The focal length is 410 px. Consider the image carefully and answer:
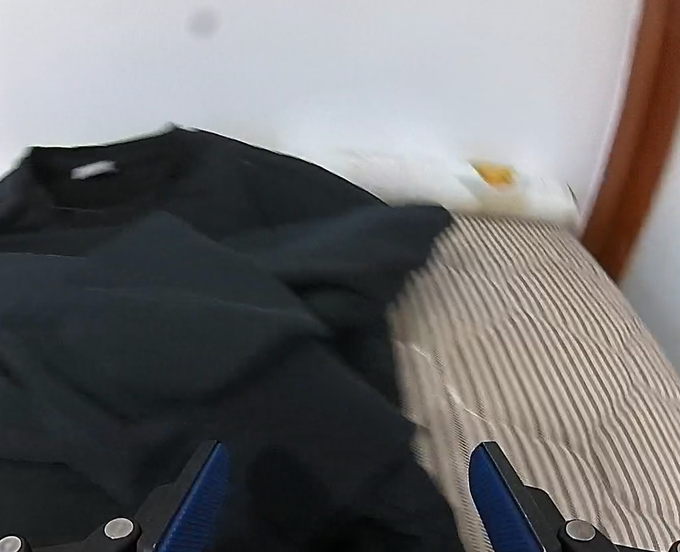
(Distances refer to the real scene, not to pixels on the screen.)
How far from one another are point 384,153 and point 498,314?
19.3 cm

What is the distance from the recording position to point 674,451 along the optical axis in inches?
6.99

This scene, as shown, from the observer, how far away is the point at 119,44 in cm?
29.7

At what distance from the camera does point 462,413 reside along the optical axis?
200mm

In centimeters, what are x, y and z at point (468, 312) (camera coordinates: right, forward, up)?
(8.7, 26.8, -2.3)

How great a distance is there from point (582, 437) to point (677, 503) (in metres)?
0.080

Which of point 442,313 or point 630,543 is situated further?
point 442,313

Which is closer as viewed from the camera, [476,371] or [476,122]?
[476,371]

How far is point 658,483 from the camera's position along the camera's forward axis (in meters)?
0.162

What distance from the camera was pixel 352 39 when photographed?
1.057 feet

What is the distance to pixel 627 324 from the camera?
0.908 feet

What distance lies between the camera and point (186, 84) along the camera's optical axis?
32.9 cm

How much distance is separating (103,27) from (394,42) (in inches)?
10.51

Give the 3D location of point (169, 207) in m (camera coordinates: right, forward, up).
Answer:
(-0.143, 0.325, 0.062)

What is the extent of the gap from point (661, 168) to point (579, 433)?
350 millimetres

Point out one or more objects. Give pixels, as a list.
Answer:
- sleeve (235,300)

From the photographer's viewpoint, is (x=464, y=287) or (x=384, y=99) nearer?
(x=464, y=287)

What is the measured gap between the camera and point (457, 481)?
167 millimetres
